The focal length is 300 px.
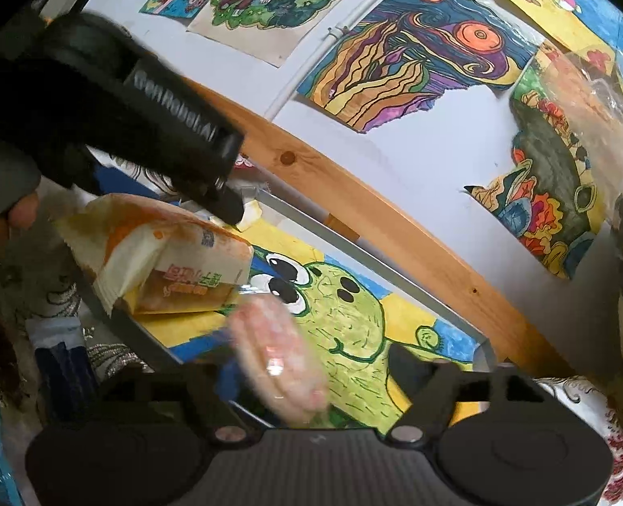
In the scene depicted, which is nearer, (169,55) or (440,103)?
(440,103)

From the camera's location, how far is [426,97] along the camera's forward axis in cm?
37.8

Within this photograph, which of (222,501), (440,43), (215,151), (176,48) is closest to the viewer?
(222,501)

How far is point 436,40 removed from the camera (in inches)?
14.12

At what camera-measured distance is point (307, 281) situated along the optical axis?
0.984ft

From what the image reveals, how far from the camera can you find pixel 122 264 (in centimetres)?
10.8

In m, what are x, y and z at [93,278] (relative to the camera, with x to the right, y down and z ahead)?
(-0.110, 0.011, 0.122)

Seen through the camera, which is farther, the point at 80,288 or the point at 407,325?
the point at 407,325

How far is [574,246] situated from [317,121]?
45.2 cm

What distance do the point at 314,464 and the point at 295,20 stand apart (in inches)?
22.41

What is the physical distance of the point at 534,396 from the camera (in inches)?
2.34

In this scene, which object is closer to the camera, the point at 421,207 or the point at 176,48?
the point at 421,207

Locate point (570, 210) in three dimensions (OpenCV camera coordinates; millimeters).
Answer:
(405, -76, 340)

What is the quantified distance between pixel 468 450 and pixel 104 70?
0.392 feet

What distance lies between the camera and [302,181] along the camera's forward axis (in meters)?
0.364

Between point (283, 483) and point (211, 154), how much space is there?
0.093m

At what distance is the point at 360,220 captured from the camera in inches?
13.92

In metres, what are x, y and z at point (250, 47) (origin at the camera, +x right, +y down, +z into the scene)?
(-0.106, -0.359, 0.425)

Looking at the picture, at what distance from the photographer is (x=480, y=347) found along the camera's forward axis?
12.46 inches

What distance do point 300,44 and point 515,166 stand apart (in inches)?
15.17

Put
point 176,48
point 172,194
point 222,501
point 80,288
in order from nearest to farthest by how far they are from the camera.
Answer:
point 222,501 < point 80,288 < point 172,194 < point 176,48

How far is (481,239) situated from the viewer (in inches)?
15.10

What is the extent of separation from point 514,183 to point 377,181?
0.212 meters
